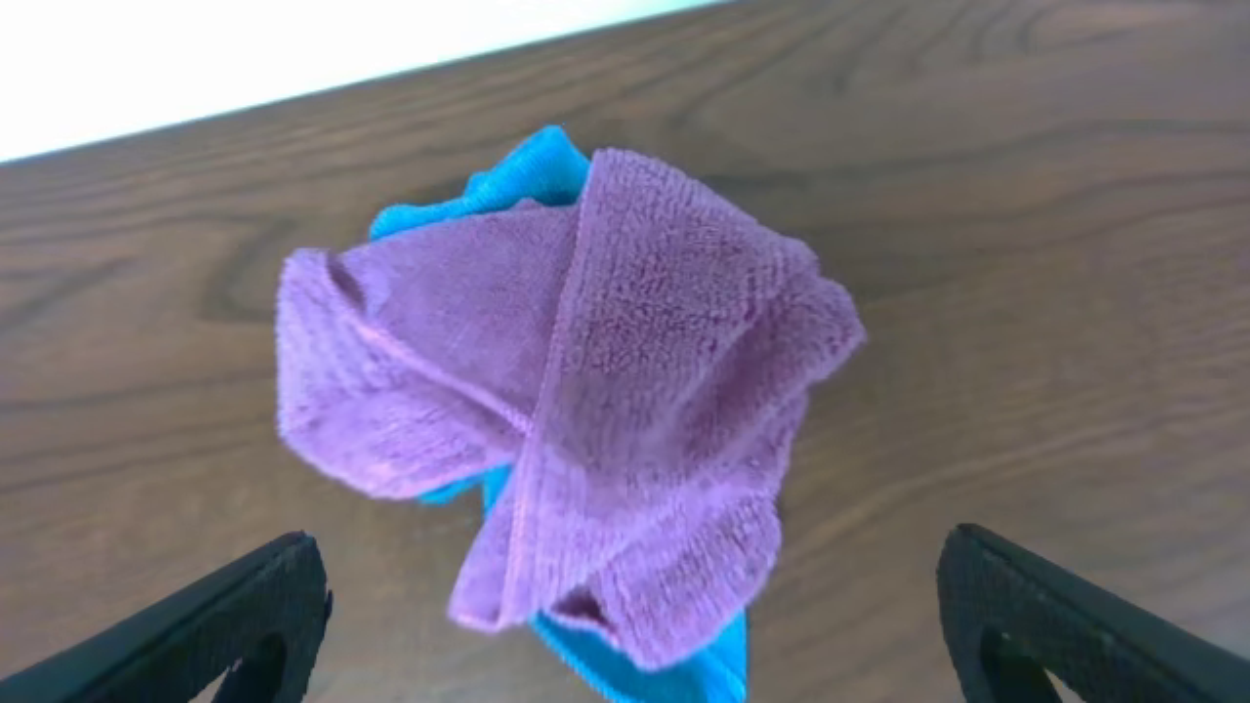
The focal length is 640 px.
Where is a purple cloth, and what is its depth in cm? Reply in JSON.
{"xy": [584, 391], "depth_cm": 17.5}
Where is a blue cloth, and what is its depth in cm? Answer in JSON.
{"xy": [520, 176], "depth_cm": 21.2}
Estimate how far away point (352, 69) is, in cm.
28.7
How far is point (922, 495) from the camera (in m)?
0.227
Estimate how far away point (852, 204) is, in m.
0.260
